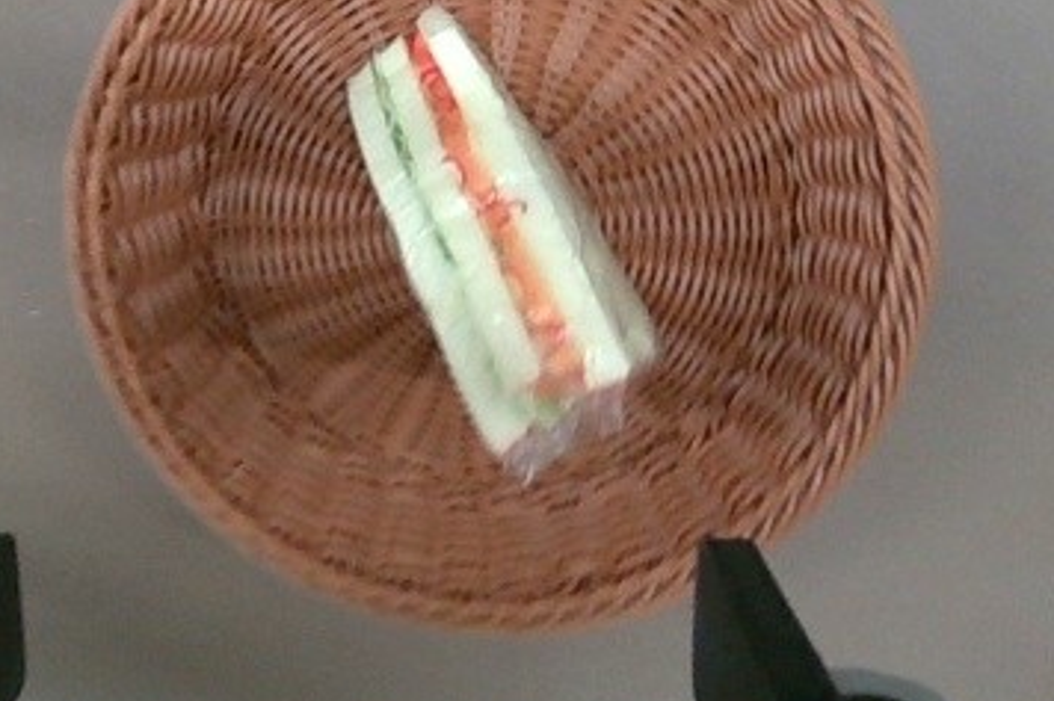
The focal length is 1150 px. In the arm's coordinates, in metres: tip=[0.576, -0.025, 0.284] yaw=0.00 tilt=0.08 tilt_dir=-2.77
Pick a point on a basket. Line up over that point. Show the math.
Basket: pixel (703, 60)
Going straight down, the gripper lands at: (455, 237)
Offset right in the picture: about 0.084 m
Offset up in the picture: about 0.046 m
Picture right, in the arm's axes = (cos(yaw), sin(yaw)) = (cos(0.00), sin(0.00)) = (1.000, 0.000)
Picture up, in the arm's axes = (-sin(yaw), cos(yaw)) = (0.000, 1.000)
Move = offset right * picture right + offset up * picture up = 0.084 * (1.000, 0.000) + 0.046 * (0.000, 1.000) = (0.084, 0.046) m
Target = tip + move = (0.576, -0.025) + (0.084, 0.046) = (0.660, 0.021) m
Distance to move = sqrt(0.084^2 + 0.046^2) = 0.096 m
Lined up before the move (within 0.02 m)? 0.096 >= 0.02, so no
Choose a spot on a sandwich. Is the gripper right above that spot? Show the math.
Sandwich: pixel (534, 306)
Going straight down, the gripper lands at: (455, 237)
Offset right in the picture: about 0.024 m
Offset up in the picture: about -0.016 m
Picture right, in the arm's axes = (cos(yaw), sin(yaw)) = (cos(0.00), sin(0.00)) = (1.000, 0.000)
Picture up, in the arm's axes = (-sin(yaw), cos(yaw)) = (0.000, 1.000)
Move = offset right * picture right + offset up * picture up = 0.024 * (1.000, 0.000) + (-0.016) * (0.000, 1.000) = (0.024, -0.016) m
Target = tip + move = (0.576, -0.025) + (0.024, -0.016) = (0.600, -0.041) m
Distance to move = sqrt(0.024^2 + (-0.016)^2) = 0.029 m
Lined up (within 0.02 m)? 0.029 >= 0.02, so no
